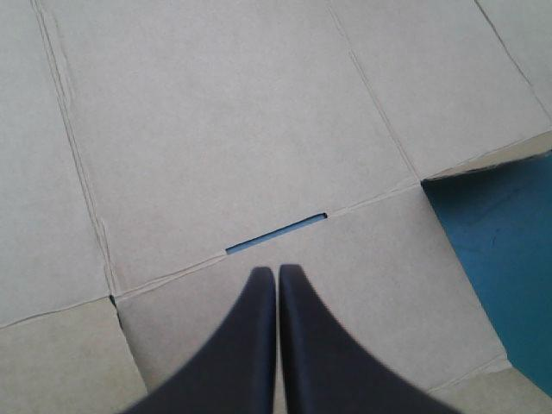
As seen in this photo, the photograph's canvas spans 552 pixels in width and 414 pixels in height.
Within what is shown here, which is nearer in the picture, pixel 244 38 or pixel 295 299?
pixel 295 299

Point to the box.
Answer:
[216,129]

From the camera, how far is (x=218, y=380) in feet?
0.218

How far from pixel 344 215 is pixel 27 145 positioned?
0.633ft

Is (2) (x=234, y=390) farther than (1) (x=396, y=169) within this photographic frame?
No

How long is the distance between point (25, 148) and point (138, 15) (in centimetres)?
11.5

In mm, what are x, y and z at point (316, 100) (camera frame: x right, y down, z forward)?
(30, -57, 286)

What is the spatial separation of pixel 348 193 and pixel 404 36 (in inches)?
5.02

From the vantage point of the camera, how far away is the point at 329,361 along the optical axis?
0.072 meters

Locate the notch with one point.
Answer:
(276, 234)

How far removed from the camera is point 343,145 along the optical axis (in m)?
0.275

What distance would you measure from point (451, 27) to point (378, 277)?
0.191 m

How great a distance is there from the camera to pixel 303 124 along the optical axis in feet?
0.919

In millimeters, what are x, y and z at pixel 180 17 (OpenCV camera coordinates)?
(-64, -116, 297)

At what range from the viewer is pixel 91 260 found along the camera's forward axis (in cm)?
23.9

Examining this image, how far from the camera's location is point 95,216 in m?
0.248

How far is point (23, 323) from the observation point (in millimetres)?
224

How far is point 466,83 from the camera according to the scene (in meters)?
0.297

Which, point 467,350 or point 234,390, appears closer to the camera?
point 234,390
